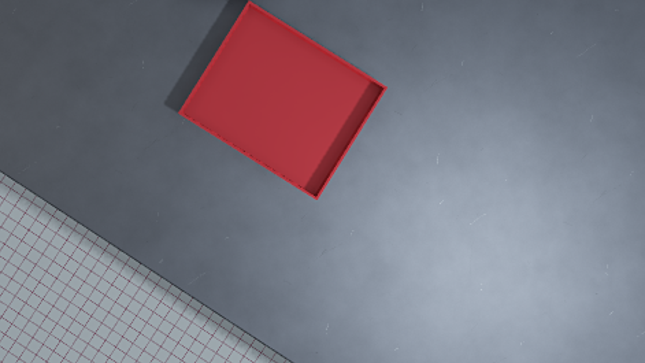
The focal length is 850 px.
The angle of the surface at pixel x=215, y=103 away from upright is 90°.
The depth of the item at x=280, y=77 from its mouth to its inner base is 2.5 cm.
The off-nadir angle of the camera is 7°.
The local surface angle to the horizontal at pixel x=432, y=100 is 0°.
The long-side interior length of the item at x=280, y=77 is 16.9 cm.
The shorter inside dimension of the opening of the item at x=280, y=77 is 13.6 cm.
